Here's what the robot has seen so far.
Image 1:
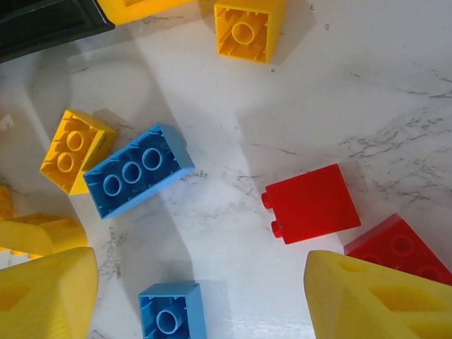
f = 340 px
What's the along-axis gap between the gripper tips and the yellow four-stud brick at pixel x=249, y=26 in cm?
The approach-axis offset between the TCP and the yellow four-stud brick at pixel x=249, y=26 is 11.7 cm.
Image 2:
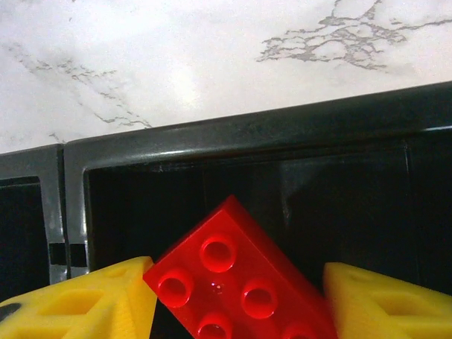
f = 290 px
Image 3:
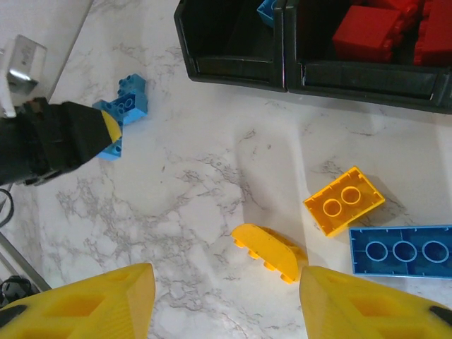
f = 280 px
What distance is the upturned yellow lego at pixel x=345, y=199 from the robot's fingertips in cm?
The straight-line distance between the gripper tips and the upturned yellow lego at pixel x=345, y=199 is 14.2 cm.
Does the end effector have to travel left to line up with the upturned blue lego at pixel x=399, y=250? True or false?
false
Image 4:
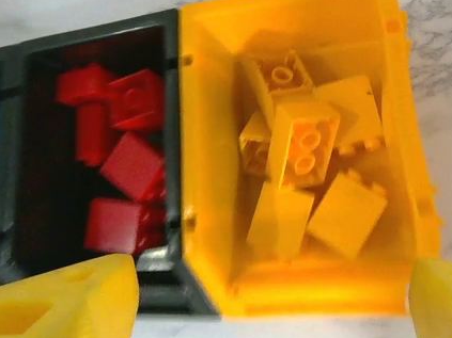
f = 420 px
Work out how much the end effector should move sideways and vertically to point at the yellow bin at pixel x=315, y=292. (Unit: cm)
In its own frame, the gripper should go toward the yellow bin at pixel x=315, y=292 by 2.1 cm to the right and 10.6 cm down.
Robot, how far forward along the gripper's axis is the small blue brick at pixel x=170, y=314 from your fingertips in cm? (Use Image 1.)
The approach depth from the fingertips to the small blue brick at pixel x=170, y=314 is about 6.2 cm.
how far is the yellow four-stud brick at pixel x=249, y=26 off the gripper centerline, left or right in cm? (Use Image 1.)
The left-right offset of the yellow four-stud brick at pixel x=249, y=26 with respect to the end effector is 2.5 cm to the right.
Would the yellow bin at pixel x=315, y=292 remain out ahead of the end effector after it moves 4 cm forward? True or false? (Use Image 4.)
true
